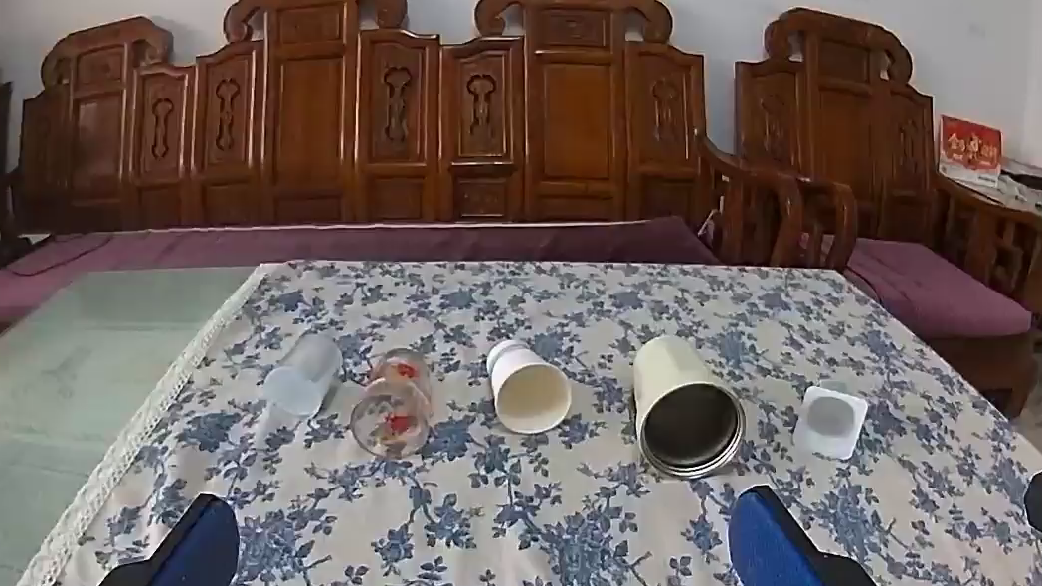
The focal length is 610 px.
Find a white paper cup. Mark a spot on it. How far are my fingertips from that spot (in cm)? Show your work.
Where the fingertips would meet: at (483, 483), depth ≈ 13.1 cm
White paper cup: at (529, 387), depth ≈ 54.7 cm
Ahead = object depth - fingertip depth = 54.7 - 13.1 = 41.6 cm
Right of the fingertips ≈ 4.0 cm
Down from the fingertips ≈ 2.3 cm
Straight-line distance = √(ahead² + right² + down²) = √(41.6² + 4.0² + 2.3²) = 41.9 cm
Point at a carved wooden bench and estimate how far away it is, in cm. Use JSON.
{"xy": [388, 126], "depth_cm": 152.9}
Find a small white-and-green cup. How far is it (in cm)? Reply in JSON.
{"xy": [832, 420], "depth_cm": 50.1}
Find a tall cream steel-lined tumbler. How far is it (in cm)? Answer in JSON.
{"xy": [686, 407], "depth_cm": 51.2}
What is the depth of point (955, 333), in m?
1.01
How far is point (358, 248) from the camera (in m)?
1.37
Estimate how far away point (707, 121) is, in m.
1.57
